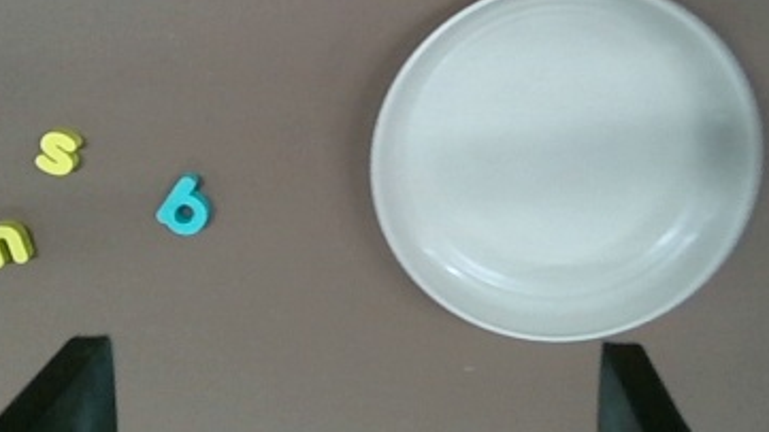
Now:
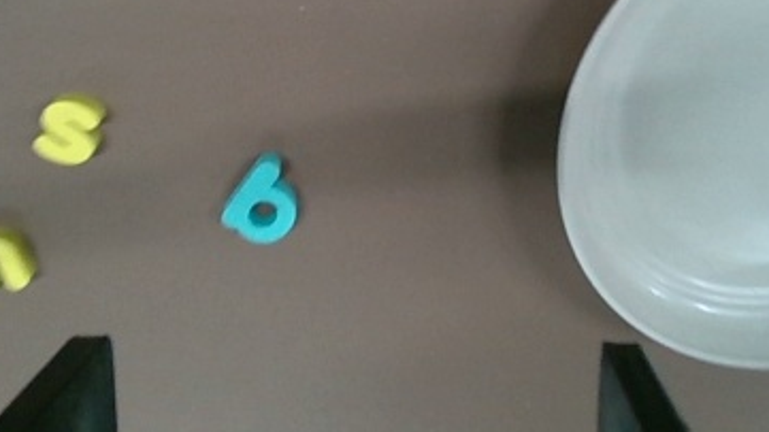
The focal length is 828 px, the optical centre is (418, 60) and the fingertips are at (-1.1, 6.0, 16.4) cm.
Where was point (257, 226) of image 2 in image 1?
[180, 222]
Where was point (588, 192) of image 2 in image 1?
[399, 209]
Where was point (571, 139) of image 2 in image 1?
[381, 168]
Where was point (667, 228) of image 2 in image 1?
[467, 237]
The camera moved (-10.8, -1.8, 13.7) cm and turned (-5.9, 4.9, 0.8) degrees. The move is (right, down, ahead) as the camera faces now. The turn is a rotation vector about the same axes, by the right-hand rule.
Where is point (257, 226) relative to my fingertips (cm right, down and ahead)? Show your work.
In image 1: (180, 222)
Lens distortion: small
Without the rotation = (180, 222) rotated by (5.9, -4.9, -0.8) degrees = (107, 142)
Parallax in x = 107 - 257 = -150 px
Pixels from centre = 107 - 418 = -311 px
Depth = (focal length × move right - pixels from centre × move ahead) / parallax = (828 × (-10.8) - (-311) × 13.7) / (-150) = (-8942.4 - (-4260.7)) / (-150) = -4681.7 / (-150) = 31.2 cm
Right of the camera = (x - centre x) × depth / focal length = (257 - 418) × 31.2 / 828 = -6.1 cm
Down from the camera = (y - centre y) × depth / focal length = (226 - 60) × 31.2 / 828 = 6.3 cm
Offset = (right, down, depth) - fingertips = (-6.1, 6.3, 31.2) - (-1.1, 6.0, 16.4) = (-5.0, 0.3, 14.8) cm
Between the fingers? no
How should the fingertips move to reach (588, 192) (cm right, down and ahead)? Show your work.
In image 1: (399, 209)
Lens distortion: small
Without the rotation = (399, 209) rotated by (5.9, -4.9, -0.8) degrees = (330, 124)
Parallax in x = 330 - 588 = -258 px
Pixels from centre = 330 - 418 = -88 px
Depth = (focal length × move right - pixels from centre × move ahead) / parallax = (828 × (-10.8) - (-88) × 13.7) / (-258) = (-8942.4 - (-1205.6)) / (-258) = -7736.8 / (-258) = 30.0 cm
Right of the camera = (x - centre x) × depth / focal length = (588 - 418) × 30.0 / 828 = 6.2 cm
Down from the camera = (y - centre y) × depth / focal length = (192 - 60) × 30.0 / 828 = 4.8 cm
Offset = (right, down, depth) - fingertips = (6.2, 4.8, 30.0) - (-1.1, 6.0, 16.4) = (7.3, -1.2, 13.6) cm
Between the fingers? no
